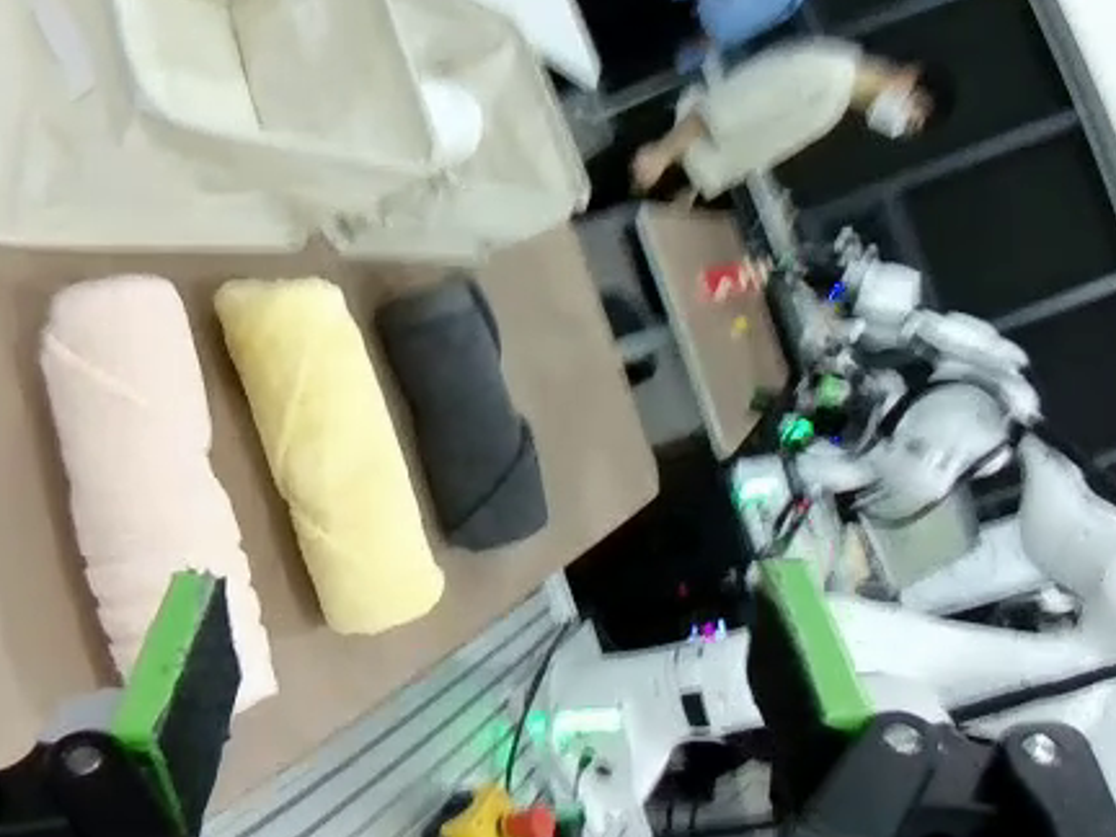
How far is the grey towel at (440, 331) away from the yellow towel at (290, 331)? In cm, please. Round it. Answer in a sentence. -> The segment joining the grey towel at (440, 331) and the yellow towel at (290, 331) has a length of 18 cm.
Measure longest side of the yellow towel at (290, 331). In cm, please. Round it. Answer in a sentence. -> The real-world length of the yellow towel at (290, 331) comes to approximately 21 cm.
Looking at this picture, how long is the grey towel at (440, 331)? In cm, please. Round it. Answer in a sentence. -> The longest visible dimension of the grey towel at (440, 331) is 20 cm.
